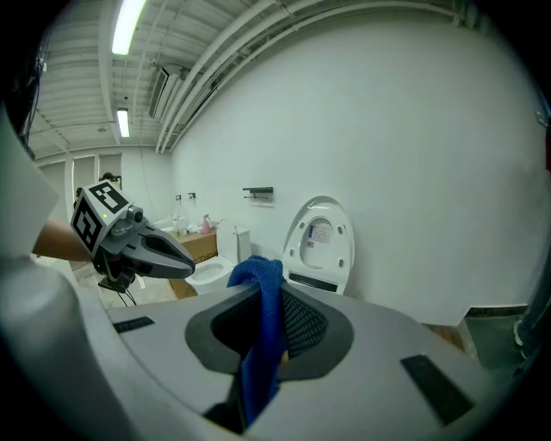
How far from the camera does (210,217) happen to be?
1938 mm

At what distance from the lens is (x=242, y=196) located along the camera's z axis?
4.516 feet

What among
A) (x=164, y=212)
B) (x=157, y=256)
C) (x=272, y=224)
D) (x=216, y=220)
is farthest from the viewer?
(x=164, y=212)

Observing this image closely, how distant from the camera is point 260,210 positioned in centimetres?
124.1

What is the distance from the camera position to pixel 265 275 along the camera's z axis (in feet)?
0.319

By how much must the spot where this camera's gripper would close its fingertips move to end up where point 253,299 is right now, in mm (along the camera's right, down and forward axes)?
(-8, 4, -23)

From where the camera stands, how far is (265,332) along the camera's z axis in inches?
3.37

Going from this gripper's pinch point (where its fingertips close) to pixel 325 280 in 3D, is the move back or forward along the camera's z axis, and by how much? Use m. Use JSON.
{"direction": "forward", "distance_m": 0.601}

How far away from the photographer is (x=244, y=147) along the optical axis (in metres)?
1.252

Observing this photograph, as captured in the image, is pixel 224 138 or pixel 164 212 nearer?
pixel 224 138

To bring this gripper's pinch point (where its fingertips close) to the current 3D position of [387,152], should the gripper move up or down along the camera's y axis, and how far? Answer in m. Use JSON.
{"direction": "up", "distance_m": 0.436}

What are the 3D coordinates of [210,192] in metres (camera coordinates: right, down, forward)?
(-0.960, -0.403, 1.824)

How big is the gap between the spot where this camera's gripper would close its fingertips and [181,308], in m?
0.069

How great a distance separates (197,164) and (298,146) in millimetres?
1961

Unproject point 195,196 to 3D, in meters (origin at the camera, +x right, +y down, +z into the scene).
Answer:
(-1.482, -0.425, 2.227)

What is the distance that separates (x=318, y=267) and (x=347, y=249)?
23.3cm

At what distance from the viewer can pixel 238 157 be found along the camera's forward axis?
1329 mm

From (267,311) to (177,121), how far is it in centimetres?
327.2

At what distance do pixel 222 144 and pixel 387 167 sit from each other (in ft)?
5.698

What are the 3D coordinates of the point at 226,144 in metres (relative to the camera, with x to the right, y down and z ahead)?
(-0.587, -0.929, 1.429)

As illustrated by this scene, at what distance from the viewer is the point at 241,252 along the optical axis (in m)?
1.117

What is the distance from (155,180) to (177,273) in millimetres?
4734

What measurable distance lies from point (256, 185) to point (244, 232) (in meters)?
0.464

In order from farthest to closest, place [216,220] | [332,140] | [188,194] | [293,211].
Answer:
[188,194] → [216,220] → [293,211] → [332,140]

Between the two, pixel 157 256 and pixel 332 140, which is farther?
pixel 332 140

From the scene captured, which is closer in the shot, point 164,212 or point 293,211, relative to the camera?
point 293,211

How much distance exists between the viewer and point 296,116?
2.808ft
